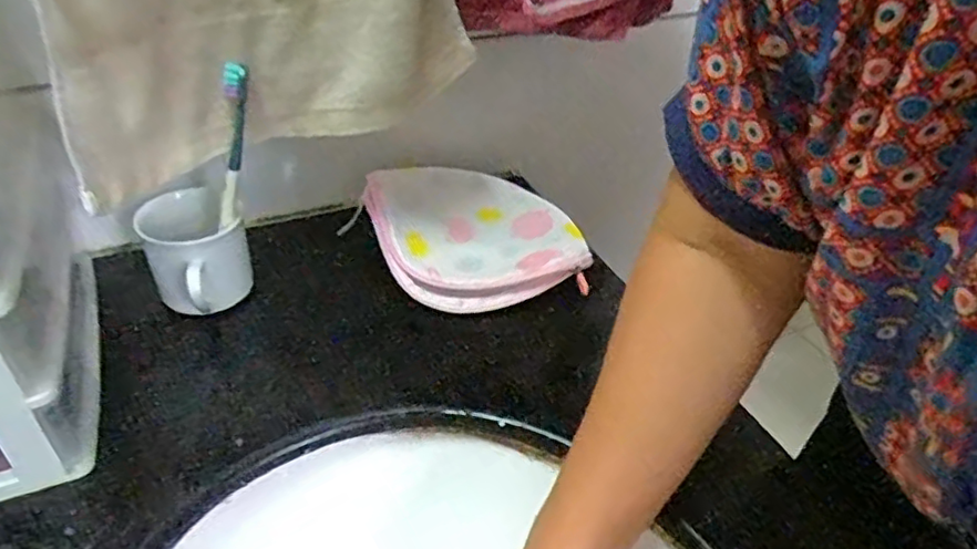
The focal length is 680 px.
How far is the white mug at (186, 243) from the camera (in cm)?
53.8
